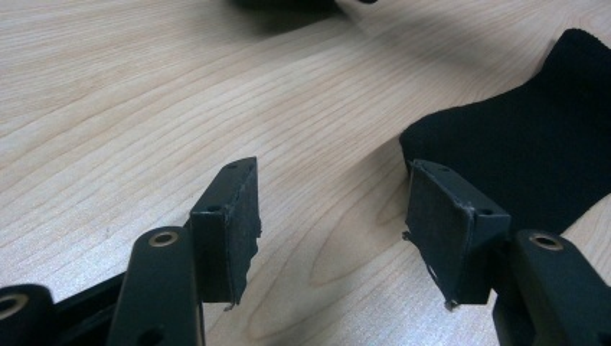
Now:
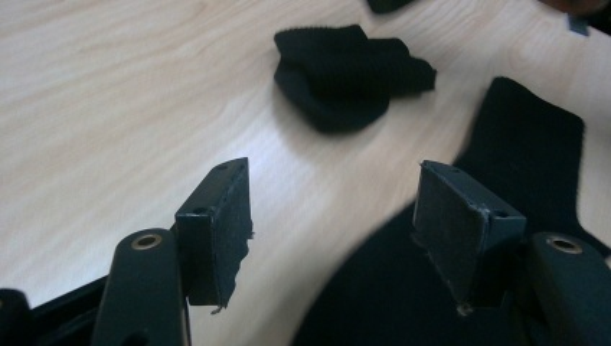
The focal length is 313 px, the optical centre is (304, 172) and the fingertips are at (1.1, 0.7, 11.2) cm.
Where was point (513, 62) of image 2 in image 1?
[585, 27]
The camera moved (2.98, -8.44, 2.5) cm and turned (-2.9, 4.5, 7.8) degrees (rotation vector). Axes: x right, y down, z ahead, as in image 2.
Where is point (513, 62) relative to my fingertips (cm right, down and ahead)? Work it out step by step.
In image 1: (585, 27)
Lens distortion: small
Without the rotation = (585, 27) rotated by (2.9, -4.5, -7.8) degrees = (528, -17)
Parallax in y = -17 - 62 = -79 px
Pixels from centre = -17 - 172 = -189 px
Depth = (focal length * move down - pixels from centre * move ahead) / parallax = (313 * (-8.44) - (-189) * 2.5) / (-79) = (-2641.72 - (-472.5)) / (-79) = -2169.22 / (-79) = 27.5 cm
Right of the camera: about 18.6 cm
Down from the camera: about -9.8 cm
From the fingertips = (right, down, depth) - fingertips = (18.6, -9.8, 27.5) - (1.1, 0.7, 11.2) = (17.5, -10.5, 16.3) cm
Would the fingertips close on that exact spot? no
